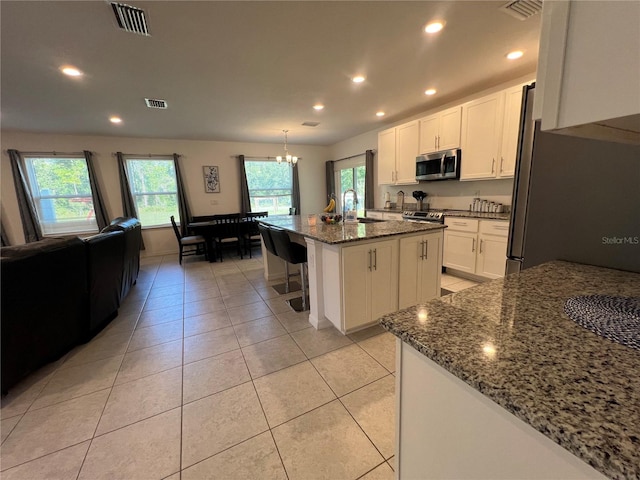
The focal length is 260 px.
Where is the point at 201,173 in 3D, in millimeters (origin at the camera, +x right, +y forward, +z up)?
(-2705, 5973, 1518)

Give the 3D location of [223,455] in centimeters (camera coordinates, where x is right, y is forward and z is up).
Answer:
(-48, 130, -107)

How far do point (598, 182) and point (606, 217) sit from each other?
0.47ft

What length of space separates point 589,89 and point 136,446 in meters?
2.12

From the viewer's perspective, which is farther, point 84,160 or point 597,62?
point 84,160

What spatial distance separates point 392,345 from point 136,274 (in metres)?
3.81

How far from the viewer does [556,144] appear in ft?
3.84

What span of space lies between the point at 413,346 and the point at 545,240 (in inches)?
42.1

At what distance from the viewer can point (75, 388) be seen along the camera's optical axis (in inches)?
70.7

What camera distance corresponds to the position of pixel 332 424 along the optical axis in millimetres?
1455

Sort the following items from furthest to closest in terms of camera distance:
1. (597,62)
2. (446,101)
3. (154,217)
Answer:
(154,217), (446,101), (597,62)

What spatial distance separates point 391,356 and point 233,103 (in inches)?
146

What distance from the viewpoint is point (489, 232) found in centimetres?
315

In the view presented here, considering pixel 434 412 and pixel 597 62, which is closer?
pixel 597 62

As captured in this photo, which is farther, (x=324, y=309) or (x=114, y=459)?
(x=324, y=309)

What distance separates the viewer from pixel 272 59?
2541mm

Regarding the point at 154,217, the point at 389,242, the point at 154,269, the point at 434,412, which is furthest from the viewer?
the point at 154,217

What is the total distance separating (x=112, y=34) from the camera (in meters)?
2.06

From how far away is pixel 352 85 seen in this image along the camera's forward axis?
320cm

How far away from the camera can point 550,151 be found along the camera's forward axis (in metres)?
1.20

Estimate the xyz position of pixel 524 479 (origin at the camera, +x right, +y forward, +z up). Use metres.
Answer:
(0.38, 0.49, -0.45)

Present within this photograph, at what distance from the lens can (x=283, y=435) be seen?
140 centimetres

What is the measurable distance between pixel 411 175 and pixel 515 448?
4385mm
